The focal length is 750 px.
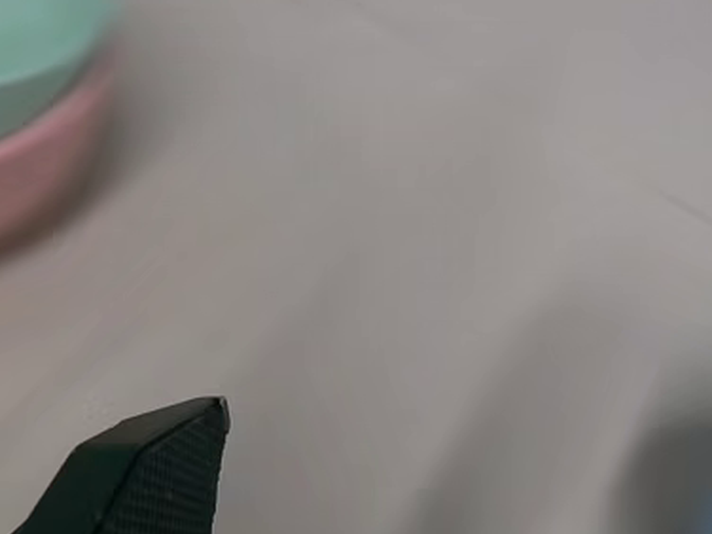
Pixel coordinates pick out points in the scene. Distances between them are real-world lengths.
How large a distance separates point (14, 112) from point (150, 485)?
0.156 metres

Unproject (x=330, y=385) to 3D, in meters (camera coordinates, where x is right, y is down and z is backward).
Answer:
(-0.008, 0.036, -0.223)

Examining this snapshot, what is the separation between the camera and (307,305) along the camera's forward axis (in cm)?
23.9

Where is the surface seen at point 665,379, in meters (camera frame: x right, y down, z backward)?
(0.113, 0.041, -0.263)

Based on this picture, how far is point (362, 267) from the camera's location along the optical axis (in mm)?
256

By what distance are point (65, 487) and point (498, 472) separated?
0.169m

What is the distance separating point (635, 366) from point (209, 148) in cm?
17.0

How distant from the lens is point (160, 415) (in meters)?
0.093

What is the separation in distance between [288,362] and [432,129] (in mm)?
135

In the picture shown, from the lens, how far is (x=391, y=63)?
33.6 cm

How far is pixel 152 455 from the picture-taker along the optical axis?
0.254ft

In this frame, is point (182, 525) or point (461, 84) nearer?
point (182, 525)

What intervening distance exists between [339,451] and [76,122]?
121 mm

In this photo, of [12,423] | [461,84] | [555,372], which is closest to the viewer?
[12,423]

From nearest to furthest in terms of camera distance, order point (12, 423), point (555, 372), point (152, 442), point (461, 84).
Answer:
point (152, 442)
point (12, 423)
point (555, 372)
point (461, 84)

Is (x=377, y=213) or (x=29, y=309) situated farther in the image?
(x=377, y=213)

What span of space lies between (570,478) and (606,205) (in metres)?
0.137

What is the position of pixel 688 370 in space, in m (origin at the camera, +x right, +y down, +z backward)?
(0.124, 0.038, -0.269)

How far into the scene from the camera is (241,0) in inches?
12.96

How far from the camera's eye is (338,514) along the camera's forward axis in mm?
197

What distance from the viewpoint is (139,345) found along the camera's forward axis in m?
0.213

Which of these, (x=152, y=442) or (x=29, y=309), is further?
(x=29, y=309)

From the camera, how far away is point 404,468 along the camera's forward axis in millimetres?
212
